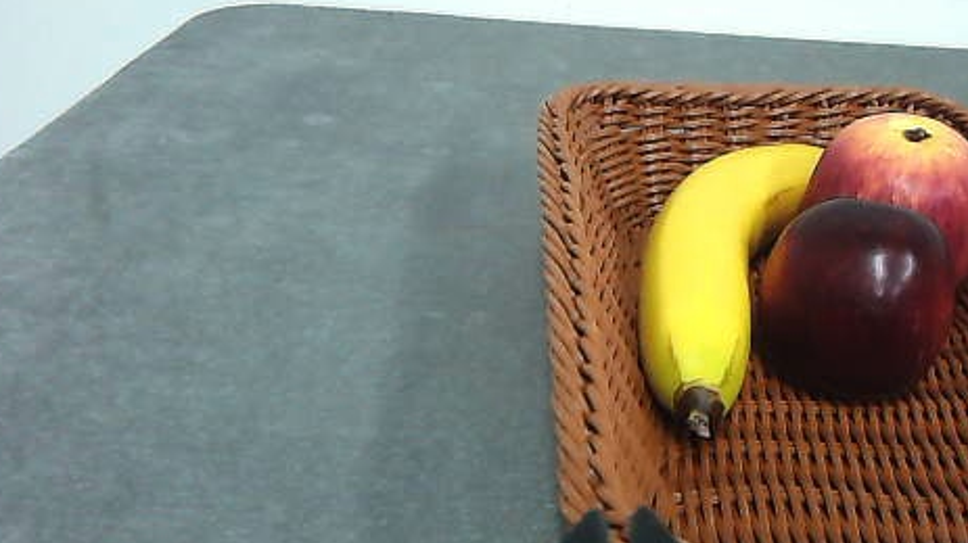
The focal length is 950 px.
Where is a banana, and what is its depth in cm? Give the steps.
Position in the image: (732, 205)
Edges: (644, 253), (749, 288)
Size in the image = √((749 - 644)² + (288 - 253)²) = 111 px
Real size ≈ 3.9 cm
Distance = focal length · real size / size in the image = 950 · 3.9 / 111 = 33.4 cm
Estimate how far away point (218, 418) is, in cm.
31.4
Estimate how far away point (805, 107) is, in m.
0.432
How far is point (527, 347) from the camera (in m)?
0.359
